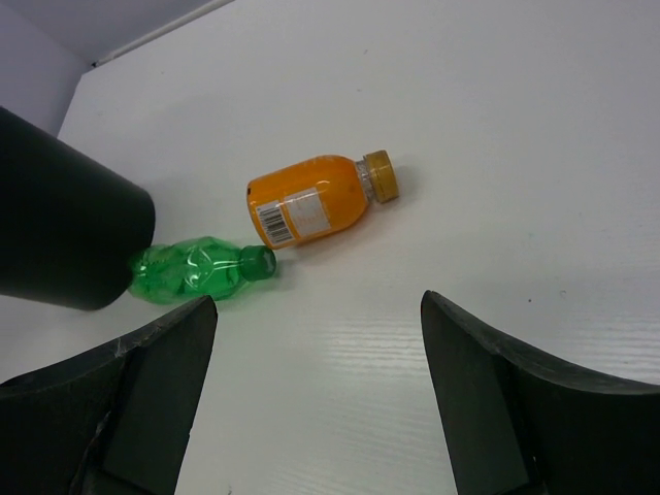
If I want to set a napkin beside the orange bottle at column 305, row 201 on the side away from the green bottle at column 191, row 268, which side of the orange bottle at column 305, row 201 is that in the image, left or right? right
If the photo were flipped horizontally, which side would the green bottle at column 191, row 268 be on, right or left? right
